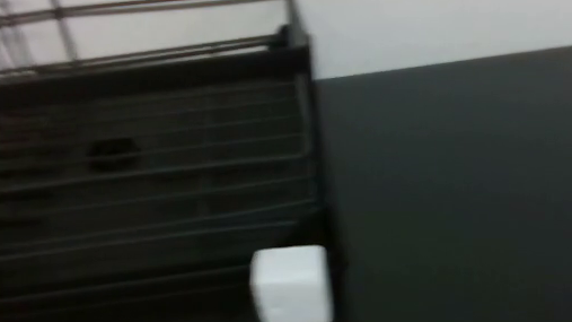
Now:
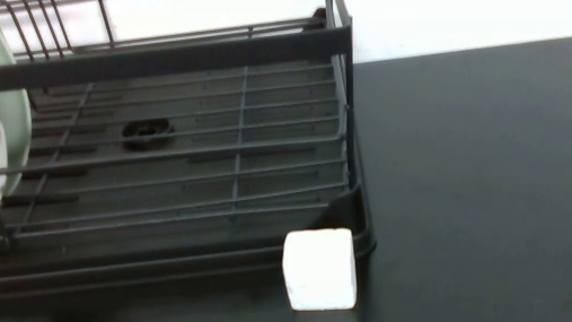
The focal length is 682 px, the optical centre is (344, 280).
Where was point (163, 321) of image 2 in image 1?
out of view
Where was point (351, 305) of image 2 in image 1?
[327, 321]
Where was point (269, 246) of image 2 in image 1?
[237, 265]
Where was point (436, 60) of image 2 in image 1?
[398, 74]
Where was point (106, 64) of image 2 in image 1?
[67, 87]
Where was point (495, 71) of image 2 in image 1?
[457, 84]
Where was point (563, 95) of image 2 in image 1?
[524, 106]
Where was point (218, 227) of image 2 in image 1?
[187, 246]
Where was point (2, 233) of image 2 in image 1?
out of view
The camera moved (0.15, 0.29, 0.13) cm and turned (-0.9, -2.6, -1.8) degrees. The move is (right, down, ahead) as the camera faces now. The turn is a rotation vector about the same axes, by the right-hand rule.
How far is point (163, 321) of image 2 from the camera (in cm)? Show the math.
Match in image 1: out of view, so can't triangulate
Depth: about 37.6 cm
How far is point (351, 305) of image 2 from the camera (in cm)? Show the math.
Match in image 1: (327, 321)
Lens distortion: small
Corrected for the turn = (327, 321) rotated by (0.9, 2.6, 1.8) degrees = (357, 310)
Parallax in x = 357 - 351 = 6 px, too small to triangulate
Depth: about 37.9 cm
